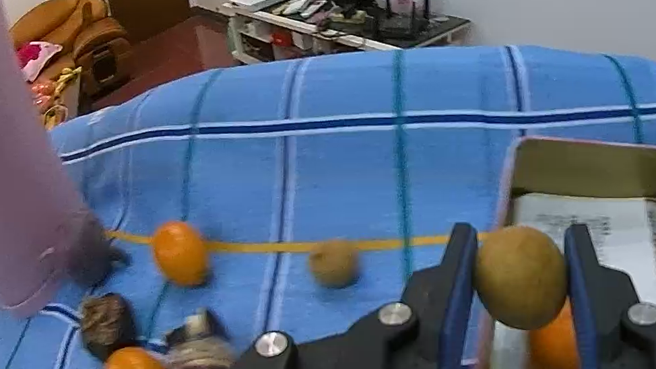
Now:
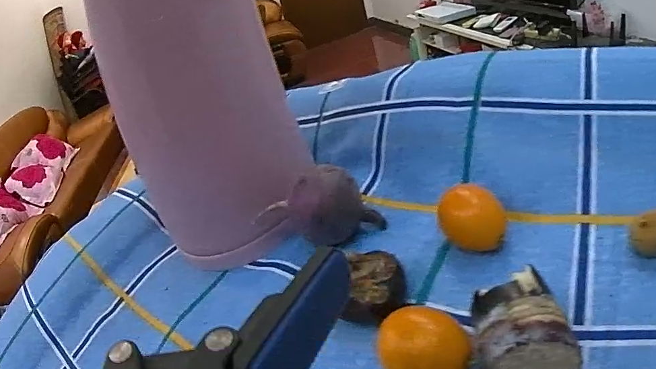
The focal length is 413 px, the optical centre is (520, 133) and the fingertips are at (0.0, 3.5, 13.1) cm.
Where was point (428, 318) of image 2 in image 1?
[137, 358]
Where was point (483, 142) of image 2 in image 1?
[198, 171]
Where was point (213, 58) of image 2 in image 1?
out of view
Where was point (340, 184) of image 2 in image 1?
[85, 229]
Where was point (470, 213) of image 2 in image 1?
[174, 252]
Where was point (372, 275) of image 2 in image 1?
[104, 317]
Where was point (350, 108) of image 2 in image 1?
[106, 141]
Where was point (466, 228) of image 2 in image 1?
[172, 266]
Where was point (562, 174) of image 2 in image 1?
[264, 200]
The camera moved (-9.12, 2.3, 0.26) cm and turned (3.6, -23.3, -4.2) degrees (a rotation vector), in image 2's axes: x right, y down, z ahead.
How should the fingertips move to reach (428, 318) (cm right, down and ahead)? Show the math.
In image 1: (137, 358)
Lens distortion: too large to triangulate
Depth by eye: about 15.3 cm
Right of the camera: about -3.7 cm
Down from the camera: about 7.5 cm
Offset = (right, down, depth) - fingertips = (-3.7, 7.5, 15.3) - (0.0, 3.5, 13.1) = (-3.7, 4.0, 2.2) cm
Would closing now pinch that exact spot? no
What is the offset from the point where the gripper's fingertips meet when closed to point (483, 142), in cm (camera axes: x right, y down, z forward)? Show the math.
In image 1: (198, 171)
Lens distortion: too large to triangulate
Depth by eye: about 27.9 cm
Right of the camera = (x - centre x) * depth / focal length = (483 - 520) * 27.9 / 413 = -2.5 cm
Down from the camera = (y - centre y) * depth / focal length = (142 - 133) * 27.9 / 413 = 0.6 cm
Offset = (right, down, depth) - fingertips = (-2.5, 0.6, 27.9) - (0.0, 3.5, 13.1) = (-2.5, -2.9, 14.8) cm
Would closing now pinch that exact spot? no
